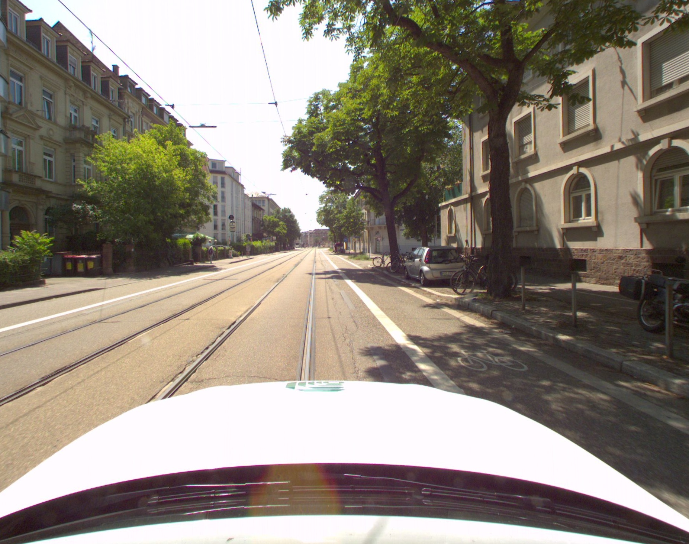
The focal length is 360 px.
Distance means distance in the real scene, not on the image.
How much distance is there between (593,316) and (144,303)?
10142mm

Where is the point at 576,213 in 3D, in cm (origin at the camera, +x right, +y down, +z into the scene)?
(808, -210, 1347)

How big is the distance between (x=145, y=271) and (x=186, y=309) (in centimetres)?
1527

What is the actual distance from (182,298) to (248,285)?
354 centimetres

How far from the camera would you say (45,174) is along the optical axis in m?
21.1

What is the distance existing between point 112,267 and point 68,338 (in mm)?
15429

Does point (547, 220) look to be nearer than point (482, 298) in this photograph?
No

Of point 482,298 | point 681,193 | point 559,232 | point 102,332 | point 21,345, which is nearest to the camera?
point 21,345

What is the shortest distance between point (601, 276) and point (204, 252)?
105ft

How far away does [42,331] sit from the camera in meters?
6.10

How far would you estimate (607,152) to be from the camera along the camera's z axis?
11441 millimetres

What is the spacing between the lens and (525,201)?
16.1 meters

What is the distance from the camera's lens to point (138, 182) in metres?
21.4

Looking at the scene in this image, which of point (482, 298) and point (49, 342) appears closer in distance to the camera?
point (49, 342)

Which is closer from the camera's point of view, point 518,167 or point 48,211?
point 518,167

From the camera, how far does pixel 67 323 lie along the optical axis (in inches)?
266

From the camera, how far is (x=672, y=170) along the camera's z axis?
9.79 meters

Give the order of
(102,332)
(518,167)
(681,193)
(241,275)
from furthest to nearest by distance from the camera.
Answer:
1. (241,275)
2. (518,167)
3. (681,193)
4. (102,332)

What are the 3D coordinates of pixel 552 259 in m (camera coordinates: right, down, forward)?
(7.65, -0.50, 14.32)

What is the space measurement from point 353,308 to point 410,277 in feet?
26.9

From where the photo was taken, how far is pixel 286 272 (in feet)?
64.6

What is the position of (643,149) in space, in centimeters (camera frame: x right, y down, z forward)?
(794, -328, 1029)

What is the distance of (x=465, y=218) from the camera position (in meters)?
21.9
